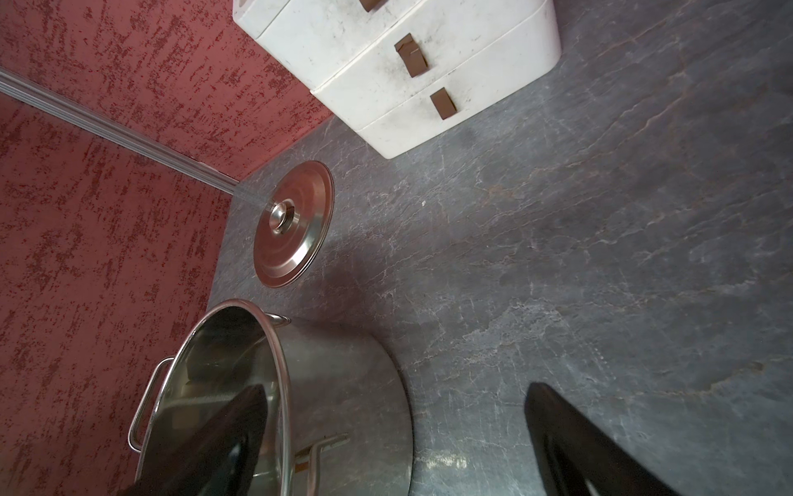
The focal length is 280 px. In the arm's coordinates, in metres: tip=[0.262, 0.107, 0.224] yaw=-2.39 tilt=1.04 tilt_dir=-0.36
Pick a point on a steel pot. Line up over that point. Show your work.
Steel pot: pixel (323, 369)
Where the gripper would land: (537, 386)
Error right in the image ≈ -0.138 m
Error up in the image ≈ 0.012 m
Image right, in the arm's axes = (cos(yaw), sin(yaw)) = (cos(-2.39), sin(-2.39)) = (-0.731, -0.683)
Image up, in the arm's axes = (-sin(yaw), cos(yaw)) = (0.683, -0.731)
Move = error right × image right + error up × image up = -0.138 × (-0.731, -0.683) + 0.012 × (0.683, -0.731) = (0.109, 0.085) m
Goal = tip + move = (0.262, 0.107) + (0.109, 0.085) = (0.371, 0.192) m
Length of the move = √(0.109² + 0.085²) = 0.138 m
Already lined up (within 0.02 m)? 0.138 ≥ 0.02, so no
